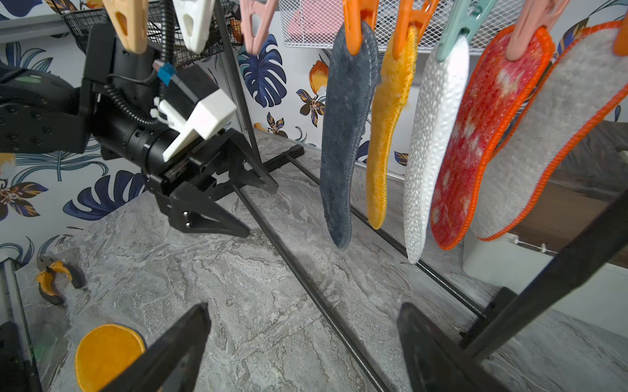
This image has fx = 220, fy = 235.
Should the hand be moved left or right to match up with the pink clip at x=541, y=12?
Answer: Right, no doubt.
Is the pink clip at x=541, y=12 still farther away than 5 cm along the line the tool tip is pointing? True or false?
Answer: True.
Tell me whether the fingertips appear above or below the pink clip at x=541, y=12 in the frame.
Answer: In the frame, the fingertips are below the pink clip at x=541, y=12.
